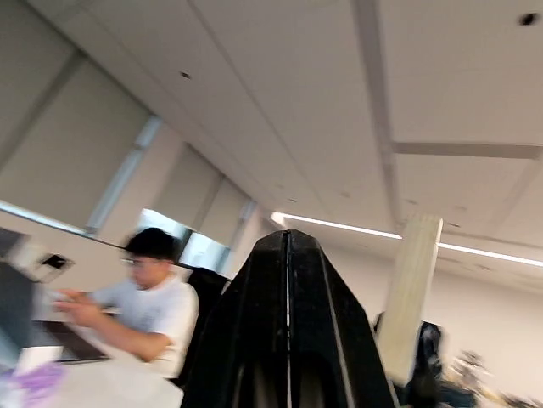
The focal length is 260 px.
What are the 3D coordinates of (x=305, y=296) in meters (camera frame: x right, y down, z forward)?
(0.006, 0.018, 0.061)

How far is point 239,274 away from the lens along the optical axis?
6.8 centimetres

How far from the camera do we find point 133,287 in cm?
125.2

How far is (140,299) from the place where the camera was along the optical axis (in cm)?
121.0

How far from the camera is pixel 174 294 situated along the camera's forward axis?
1227 mm

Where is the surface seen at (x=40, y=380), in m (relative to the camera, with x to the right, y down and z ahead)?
(-0.523, 0.346, 0.549)

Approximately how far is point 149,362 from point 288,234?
1.176 metres

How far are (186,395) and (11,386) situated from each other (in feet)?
2.540

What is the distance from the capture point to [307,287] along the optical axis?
0.063 m

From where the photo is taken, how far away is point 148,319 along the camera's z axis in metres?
1.174

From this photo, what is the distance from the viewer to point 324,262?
7.1 centimetres

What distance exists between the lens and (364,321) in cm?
5.9

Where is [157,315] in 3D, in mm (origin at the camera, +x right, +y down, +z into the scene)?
(-558, 428, 1165)

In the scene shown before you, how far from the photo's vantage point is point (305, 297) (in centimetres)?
6.1

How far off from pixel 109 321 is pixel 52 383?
45.3 cm
